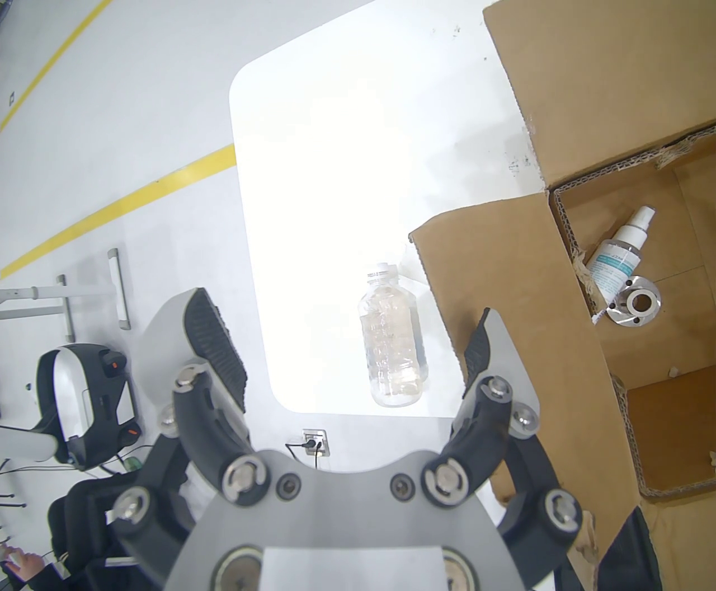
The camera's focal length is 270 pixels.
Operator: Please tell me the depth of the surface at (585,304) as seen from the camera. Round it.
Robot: About 16 centimeters from the camera.
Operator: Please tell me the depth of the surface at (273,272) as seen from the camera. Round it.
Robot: About 42 centimeters from the camera.
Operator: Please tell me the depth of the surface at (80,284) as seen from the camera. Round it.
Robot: About 161 centimeters from the camera.
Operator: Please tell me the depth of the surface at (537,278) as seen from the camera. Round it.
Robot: About 15 centimeters from the camera.
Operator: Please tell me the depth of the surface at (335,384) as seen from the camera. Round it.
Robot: About 41 centimeters from the camera.
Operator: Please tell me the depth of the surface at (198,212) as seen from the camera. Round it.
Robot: About 122 centimeters from the camera.
